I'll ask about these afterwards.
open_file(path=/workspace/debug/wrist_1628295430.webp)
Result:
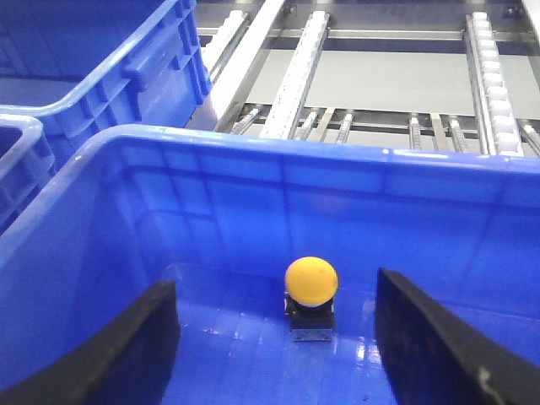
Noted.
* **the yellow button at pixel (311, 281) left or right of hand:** Right.
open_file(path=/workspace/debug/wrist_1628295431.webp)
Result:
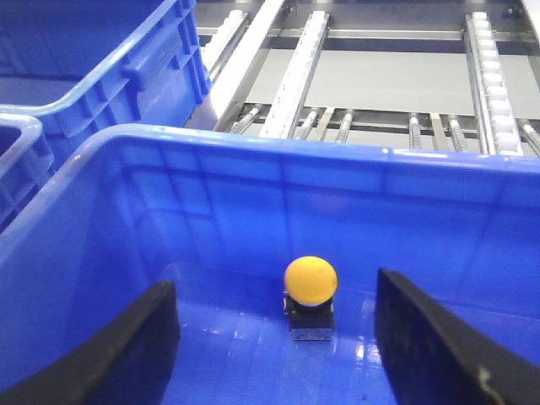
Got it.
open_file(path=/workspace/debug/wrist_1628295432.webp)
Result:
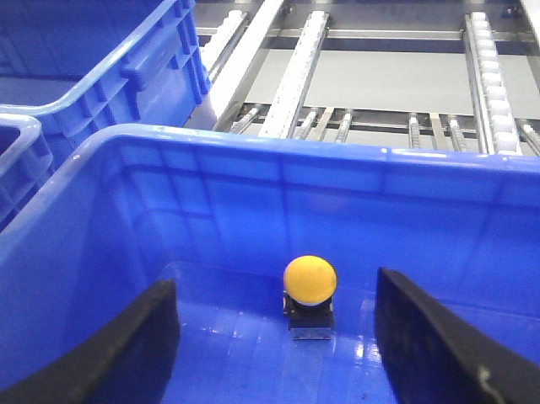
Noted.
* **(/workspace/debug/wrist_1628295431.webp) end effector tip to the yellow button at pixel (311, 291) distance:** 17.5 cm.
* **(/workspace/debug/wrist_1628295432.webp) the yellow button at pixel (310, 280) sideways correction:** Right 2.7 cm.
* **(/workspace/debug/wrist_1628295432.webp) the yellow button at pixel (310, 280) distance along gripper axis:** 15.1 cm.
